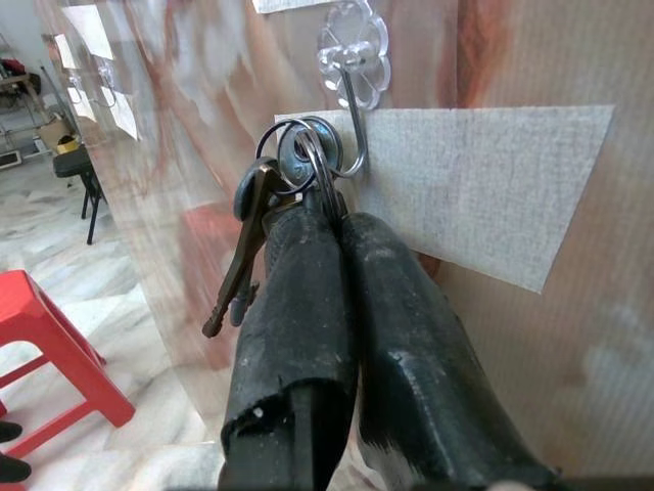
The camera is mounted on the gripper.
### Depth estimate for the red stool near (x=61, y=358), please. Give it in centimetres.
97.6 centimeters

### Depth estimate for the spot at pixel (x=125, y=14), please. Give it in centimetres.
22.6 centimeters

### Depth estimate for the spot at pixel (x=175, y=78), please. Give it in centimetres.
19.8 centimeters

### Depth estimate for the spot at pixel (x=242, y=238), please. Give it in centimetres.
12.1 centimeters

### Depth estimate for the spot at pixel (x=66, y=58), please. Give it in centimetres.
46.5 centimeters

